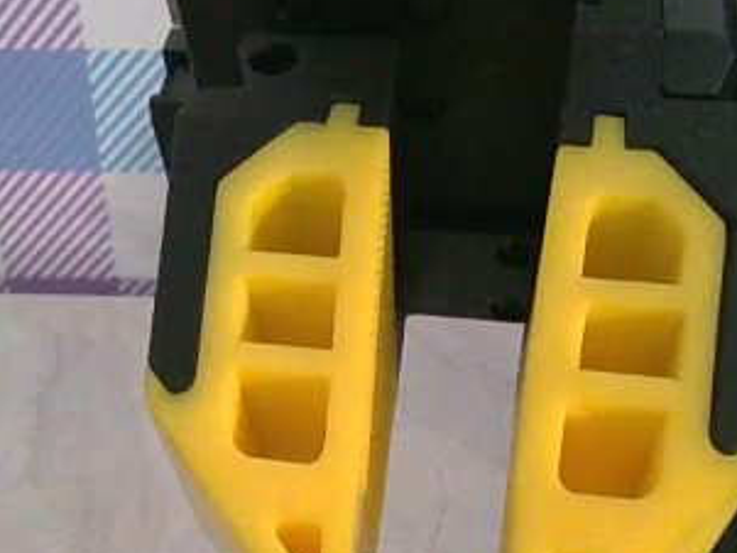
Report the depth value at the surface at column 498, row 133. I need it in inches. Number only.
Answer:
5.4
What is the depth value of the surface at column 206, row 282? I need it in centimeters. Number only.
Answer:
10.9
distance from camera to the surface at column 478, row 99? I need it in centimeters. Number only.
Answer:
13.3
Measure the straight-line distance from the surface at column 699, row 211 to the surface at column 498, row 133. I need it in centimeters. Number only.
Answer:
3.7
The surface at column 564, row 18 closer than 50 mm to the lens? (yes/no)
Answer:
no
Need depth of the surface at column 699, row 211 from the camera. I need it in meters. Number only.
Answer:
0.107
